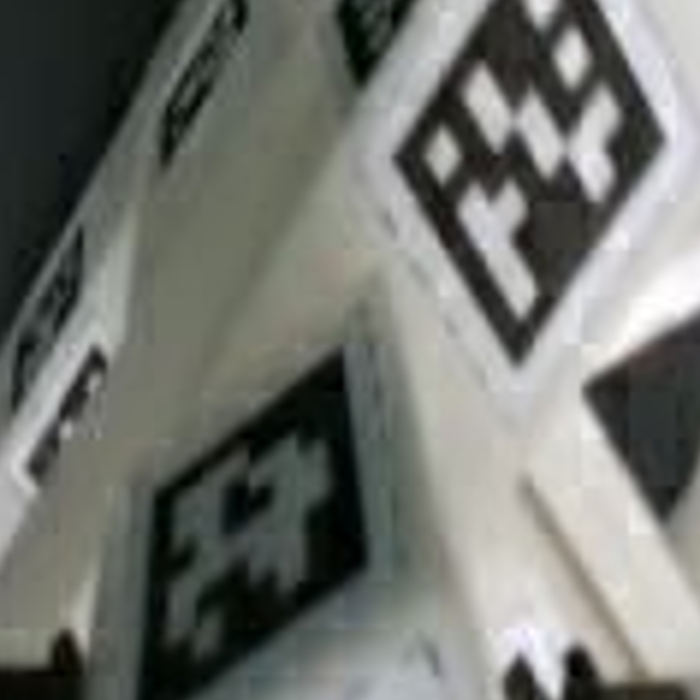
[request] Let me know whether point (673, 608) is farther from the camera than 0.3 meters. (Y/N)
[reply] N
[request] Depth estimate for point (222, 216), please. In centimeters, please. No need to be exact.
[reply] About 11 centimeters.
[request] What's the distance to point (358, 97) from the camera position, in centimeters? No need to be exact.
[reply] Close to 9 centimeters.
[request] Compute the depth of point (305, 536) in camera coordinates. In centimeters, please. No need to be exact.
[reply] 7 centimeters or so.
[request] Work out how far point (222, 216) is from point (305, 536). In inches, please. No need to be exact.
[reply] Roughly 2 inches.
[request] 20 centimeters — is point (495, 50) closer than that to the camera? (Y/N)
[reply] Y
